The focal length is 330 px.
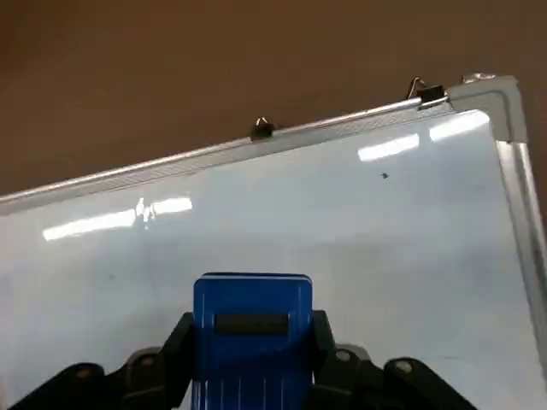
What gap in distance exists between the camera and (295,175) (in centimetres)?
24.0

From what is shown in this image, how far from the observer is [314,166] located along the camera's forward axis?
0.238 metres

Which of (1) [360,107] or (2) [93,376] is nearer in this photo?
(2) [93,376]

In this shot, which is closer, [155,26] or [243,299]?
[243,299]

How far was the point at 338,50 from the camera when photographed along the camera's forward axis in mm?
244

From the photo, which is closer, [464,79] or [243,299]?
[243,299]

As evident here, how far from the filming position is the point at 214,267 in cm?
25.1

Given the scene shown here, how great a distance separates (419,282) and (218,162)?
168mm

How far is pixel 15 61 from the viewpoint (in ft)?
0.897

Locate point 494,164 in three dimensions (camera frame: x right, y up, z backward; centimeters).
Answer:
(15.0, 2.9, -22.4)

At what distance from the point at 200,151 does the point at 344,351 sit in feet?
0.586

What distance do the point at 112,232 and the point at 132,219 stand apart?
20 mm

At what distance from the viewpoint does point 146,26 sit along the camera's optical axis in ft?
0.852

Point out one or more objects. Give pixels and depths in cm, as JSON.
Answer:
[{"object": "whiteboard", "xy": [342, 213], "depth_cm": 23.8}, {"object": "eraser", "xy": [253, 329], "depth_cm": 13.0}]

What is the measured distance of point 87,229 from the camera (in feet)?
0.855

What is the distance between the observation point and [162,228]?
0.254 meters

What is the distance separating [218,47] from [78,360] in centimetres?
27.5

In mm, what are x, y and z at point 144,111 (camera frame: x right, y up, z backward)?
(-103, 76, -262)
